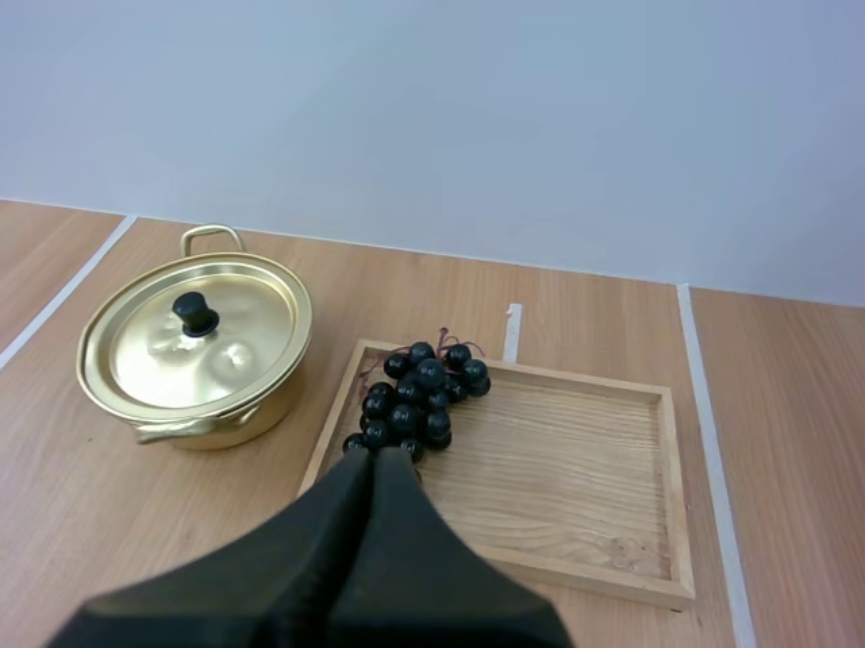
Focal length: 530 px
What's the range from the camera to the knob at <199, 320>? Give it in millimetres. 382
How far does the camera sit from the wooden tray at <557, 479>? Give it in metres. 0.38
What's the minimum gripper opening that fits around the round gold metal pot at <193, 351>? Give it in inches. 6
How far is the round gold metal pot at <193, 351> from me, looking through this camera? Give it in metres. 0.38
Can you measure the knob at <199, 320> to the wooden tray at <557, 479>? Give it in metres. 0.29
